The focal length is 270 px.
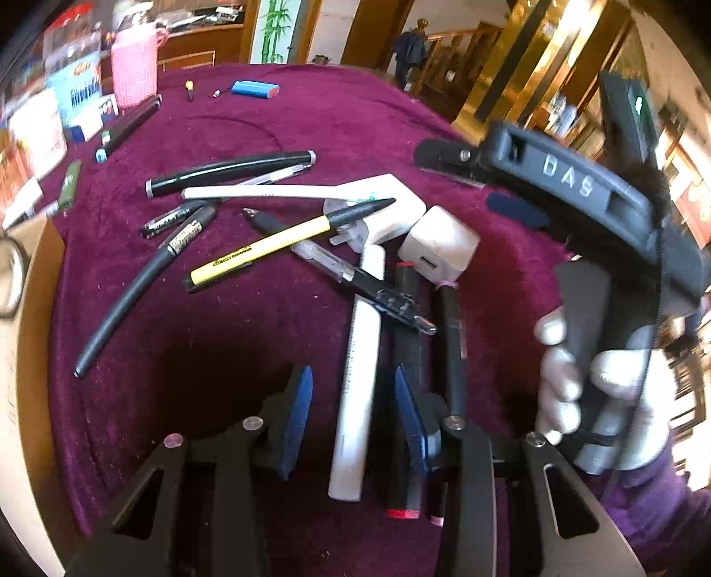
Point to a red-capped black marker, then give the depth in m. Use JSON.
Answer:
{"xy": [409, 355], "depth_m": 0.138}

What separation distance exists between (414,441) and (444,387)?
6.4 cm

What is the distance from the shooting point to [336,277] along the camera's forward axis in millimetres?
150

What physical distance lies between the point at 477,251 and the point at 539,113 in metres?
2.230

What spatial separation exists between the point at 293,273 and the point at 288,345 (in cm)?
4.6

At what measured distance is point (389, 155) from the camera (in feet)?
0.888

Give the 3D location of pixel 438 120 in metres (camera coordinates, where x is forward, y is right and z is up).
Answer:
(0.390, 0.149, 0.314)

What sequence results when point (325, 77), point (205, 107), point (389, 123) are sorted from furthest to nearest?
1. point (325, 77)
2. point (389, 123)
3. point (205, 107)

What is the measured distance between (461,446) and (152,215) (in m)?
0.222

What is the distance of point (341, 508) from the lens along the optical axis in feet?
0.325

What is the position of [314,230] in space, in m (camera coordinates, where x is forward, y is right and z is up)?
(0.146, -0.022, 0.038)

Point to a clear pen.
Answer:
(360, 279)

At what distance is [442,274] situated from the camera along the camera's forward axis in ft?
0.570

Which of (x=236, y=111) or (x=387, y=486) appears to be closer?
(x=387, y=486)

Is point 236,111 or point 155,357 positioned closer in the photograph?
point 155,357

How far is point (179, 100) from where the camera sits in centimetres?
26.0

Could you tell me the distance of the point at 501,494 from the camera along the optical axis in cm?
11.3

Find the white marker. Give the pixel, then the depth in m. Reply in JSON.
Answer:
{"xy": [360, 355], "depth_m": 0.132}

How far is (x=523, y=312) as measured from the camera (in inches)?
7.75

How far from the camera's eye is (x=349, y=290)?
163mm
